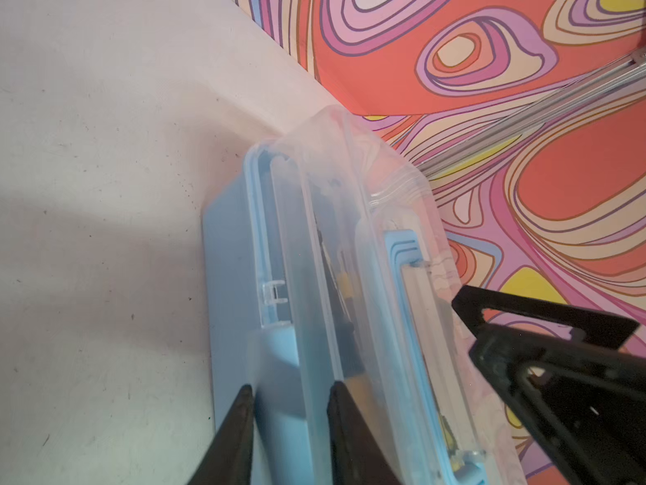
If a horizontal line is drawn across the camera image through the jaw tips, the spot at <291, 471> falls below it.
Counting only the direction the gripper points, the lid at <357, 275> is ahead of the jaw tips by 46 mm.
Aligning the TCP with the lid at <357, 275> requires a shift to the right.
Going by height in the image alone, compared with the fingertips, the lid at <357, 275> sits higher.
